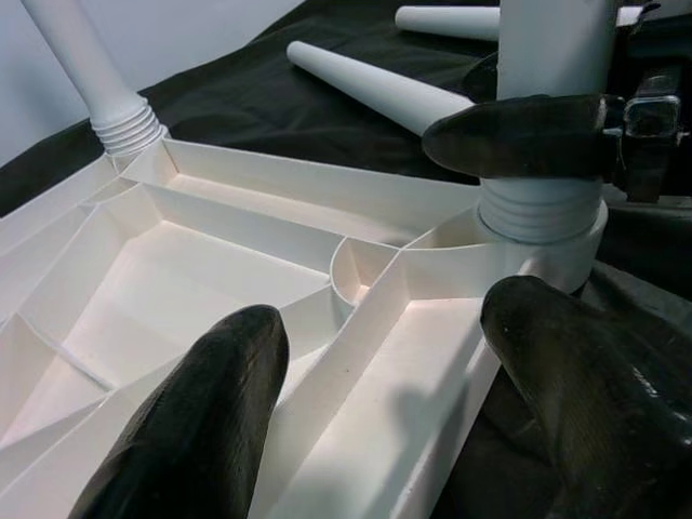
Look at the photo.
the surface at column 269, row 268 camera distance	24 cm.
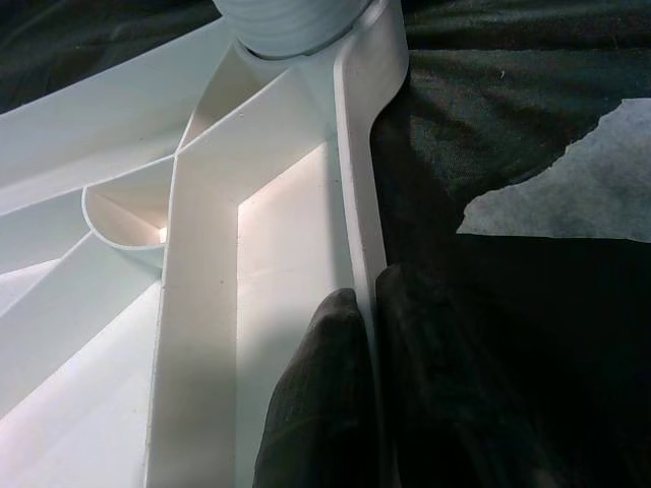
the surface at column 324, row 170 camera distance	15 cm.
